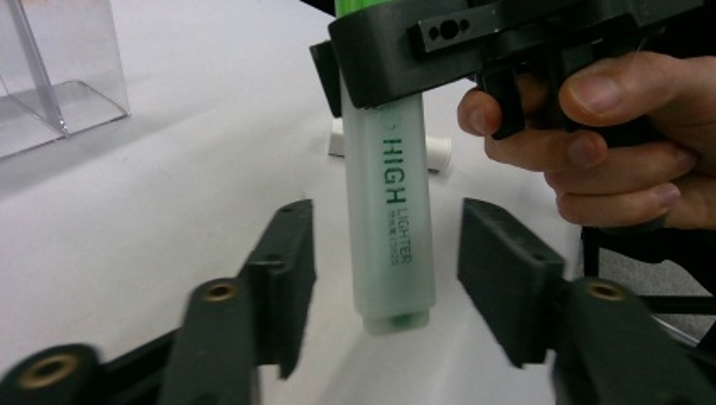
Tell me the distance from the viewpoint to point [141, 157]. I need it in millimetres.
223
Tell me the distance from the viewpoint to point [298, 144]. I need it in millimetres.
271
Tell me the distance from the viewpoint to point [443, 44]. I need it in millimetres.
98
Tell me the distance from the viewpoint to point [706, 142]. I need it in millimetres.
135
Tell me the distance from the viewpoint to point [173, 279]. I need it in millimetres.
172
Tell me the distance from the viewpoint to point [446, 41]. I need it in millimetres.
98
